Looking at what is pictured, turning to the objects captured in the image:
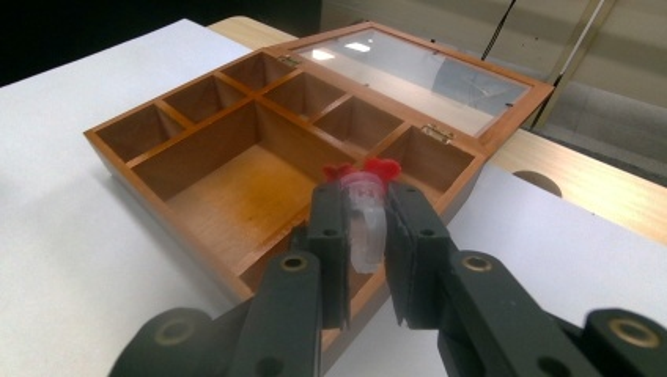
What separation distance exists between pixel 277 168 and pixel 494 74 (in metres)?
0.277

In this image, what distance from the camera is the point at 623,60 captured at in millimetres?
1165

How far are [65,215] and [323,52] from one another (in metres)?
0.298

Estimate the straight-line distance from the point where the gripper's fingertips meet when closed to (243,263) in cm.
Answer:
11.0

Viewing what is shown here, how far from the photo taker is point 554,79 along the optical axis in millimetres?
1304

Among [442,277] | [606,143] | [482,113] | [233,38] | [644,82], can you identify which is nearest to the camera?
[442,277]

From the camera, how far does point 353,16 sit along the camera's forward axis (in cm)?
160.0

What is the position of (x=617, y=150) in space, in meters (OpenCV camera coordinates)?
(1.176, -0.157, 1.402)

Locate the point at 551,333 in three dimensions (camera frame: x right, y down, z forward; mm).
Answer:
(31, 21, 49)

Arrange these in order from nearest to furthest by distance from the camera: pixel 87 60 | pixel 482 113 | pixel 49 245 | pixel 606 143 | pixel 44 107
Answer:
1. pixel 49 245
2. pixel 482 113
3. pixel 44 107
4. pixel 87 60
5. pixel 606 143

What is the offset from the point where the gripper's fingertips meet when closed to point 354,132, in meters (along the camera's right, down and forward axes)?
(0.012, -0.061, 0.222)

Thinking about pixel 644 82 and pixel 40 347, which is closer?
pixel 40 347

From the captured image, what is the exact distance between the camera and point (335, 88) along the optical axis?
319 mm

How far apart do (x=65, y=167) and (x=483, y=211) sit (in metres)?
0.381

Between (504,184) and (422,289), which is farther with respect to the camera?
(504,184)

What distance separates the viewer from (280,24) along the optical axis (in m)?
1.328

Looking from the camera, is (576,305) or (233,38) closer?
(576,305)

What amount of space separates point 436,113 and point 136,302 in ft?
0.942

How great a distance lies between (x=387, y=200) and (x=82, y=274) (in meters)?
0.256

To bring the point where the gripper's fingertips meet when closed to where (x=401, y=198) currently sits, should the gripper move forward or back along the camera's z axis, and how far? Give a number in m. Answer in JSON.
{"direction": "back", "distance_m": 0.023}

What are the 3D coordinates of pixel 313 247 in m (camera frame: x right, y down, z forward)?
(-0.004, 0.013, 0.073)

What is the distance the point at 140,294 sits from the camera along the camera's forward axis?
23.6 centimetres

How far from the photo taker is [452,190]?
0.233 meters

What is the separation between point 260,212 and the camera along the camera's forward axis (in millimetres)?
281

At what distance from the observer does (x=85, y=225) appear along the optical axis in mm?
275

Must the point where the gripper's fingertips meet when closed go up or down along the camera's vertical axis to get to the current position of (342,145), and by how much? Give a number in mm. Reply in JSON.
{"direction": "up", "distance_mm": 39}
